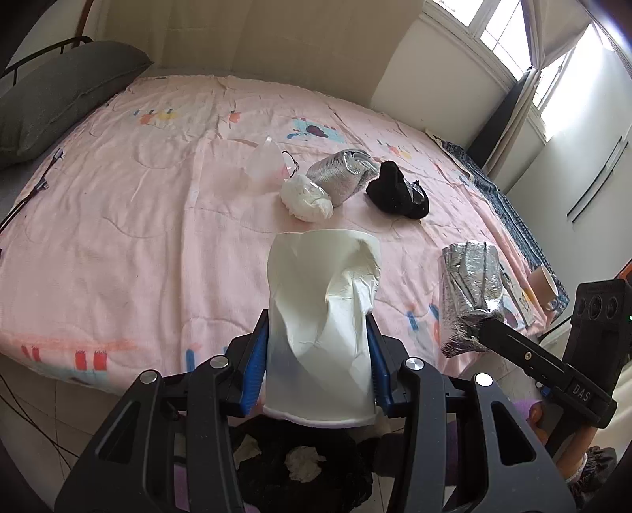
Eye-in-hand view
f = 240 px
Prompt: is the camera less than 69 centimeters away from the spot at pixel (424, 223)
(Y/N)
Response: Y.

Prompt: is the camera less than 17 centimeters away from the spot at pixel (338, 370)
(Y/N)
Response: Y.

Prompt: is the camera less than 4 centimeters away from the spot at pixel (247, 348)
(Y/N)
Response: N.

